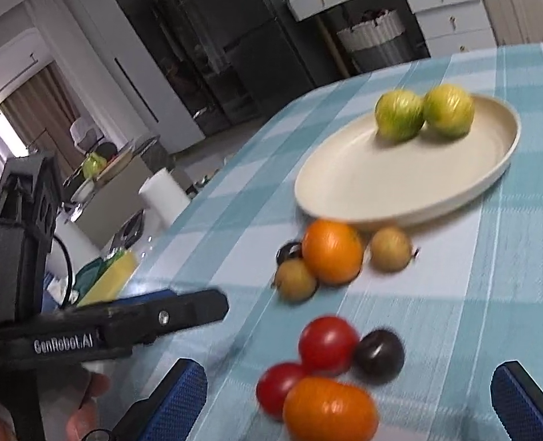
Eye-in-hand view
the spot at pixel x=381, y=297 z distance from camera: 0.21 metres
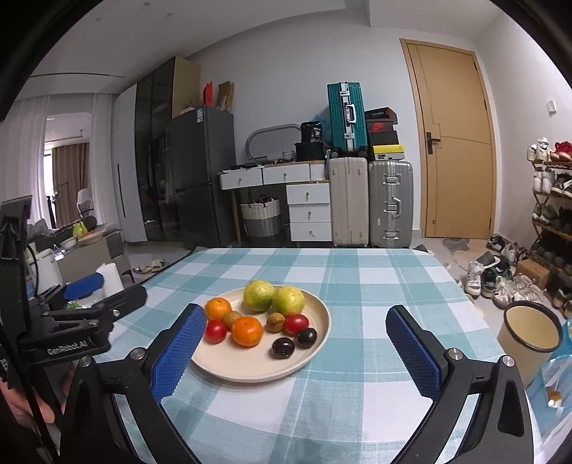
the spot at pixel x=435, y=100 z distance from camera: 1.62 metres
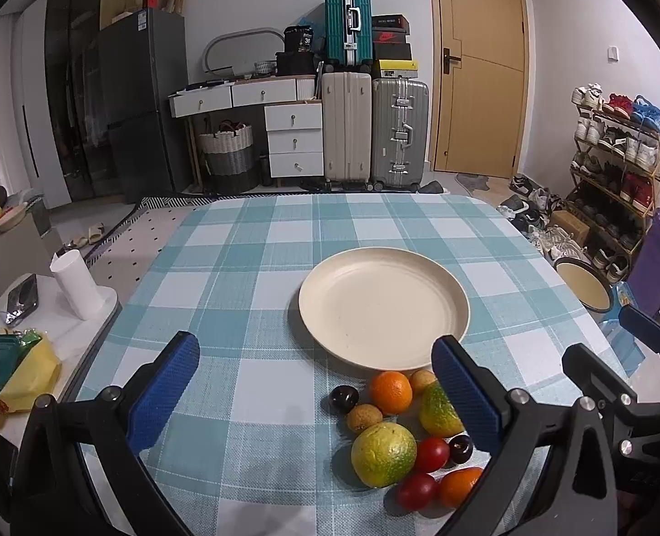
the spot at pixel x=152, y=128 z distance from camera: 1.57 metres
